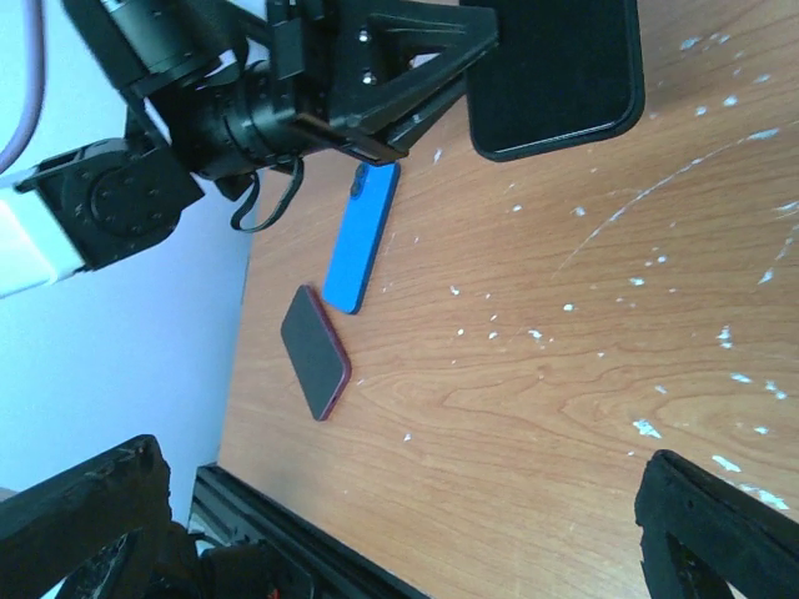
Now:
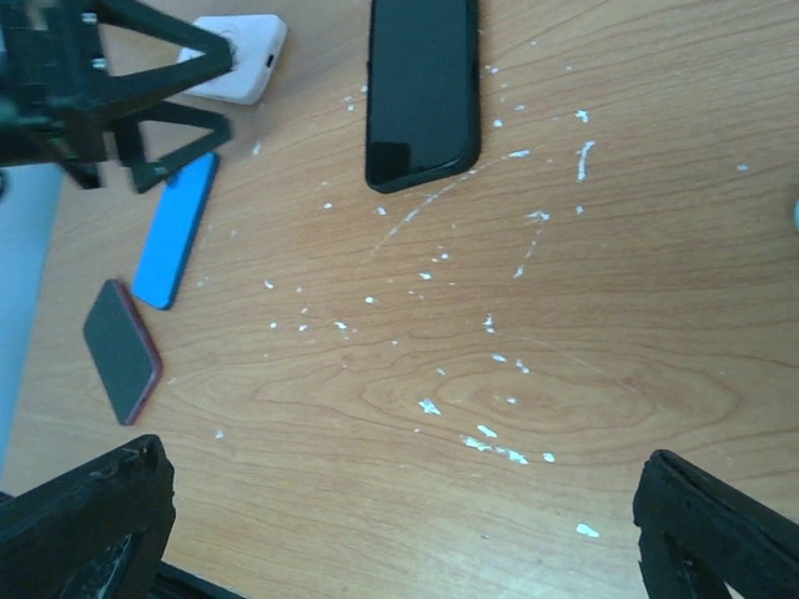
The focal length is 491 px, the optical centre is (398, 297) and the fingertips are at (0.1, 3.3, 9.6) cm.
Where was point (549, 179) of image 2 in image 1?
out of view
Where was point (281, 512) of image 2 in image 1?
[473, 522]
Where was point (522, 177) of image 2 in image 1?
[768, 163]
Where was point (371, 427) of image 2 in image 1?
[574, 444]
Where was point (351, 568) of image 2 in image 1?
[552, 593]
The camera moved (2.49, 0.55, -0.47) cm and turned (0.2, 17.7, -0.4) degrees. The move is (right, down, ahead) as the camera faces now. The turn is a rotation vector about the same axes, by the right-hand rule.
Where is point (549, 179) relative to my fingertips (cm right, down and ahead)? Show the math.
Same point in image 1: out of view, so can't triangulate
Depth ~ 24.1 cm
Right of the camera = (x - centre x) * depth / focal length = (549 - 398) * 24.1 / 491 = 7.4 cm
Down from the camera = (y - centre y) * depth / focal length = (179 - 297) * 24.1 / 491 = -5.8 cm
From the fingertips = (right, down, depth) - fingertips = (7.4, -5.8, 24.1) - (0.1, 3.3, 9.6) = (7.3, -9.1, 14.5) cm
Would closing now pinch that exact spot? no
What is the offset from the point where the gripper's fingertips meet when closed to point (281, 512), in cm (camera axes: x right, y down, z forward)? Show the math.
Same point in image 1: (473, 522)
Lens distortion: small
Corrected for the turn = (473, 522) rotated by (-0.2, -17.7, 0.4) degrees = (319, 524)
Shift in x = 319 - 281 = 38 px
Pixels from centre = 319 - 398 = -79 px
Depth = (focal length * move right - pixels from centre * move ahead) / shift = (491 * 2.49 - (-79) * (-0.47)) / 38 = (1222.59 - 37.13) / 38 = 1185.46 / 38 = 31.2 cm
Right of the camera ~ -7.5 cm
Down from the camera ~ 13.8 cm
From the fingertips = (right, down, depth) - fingertips = (-7.5, 13.8, 31.2) - (0.1, 3.3, 9.6) = (-7.6, 10.5, 21.6) cm
Would closing now pinch that exact spot? no
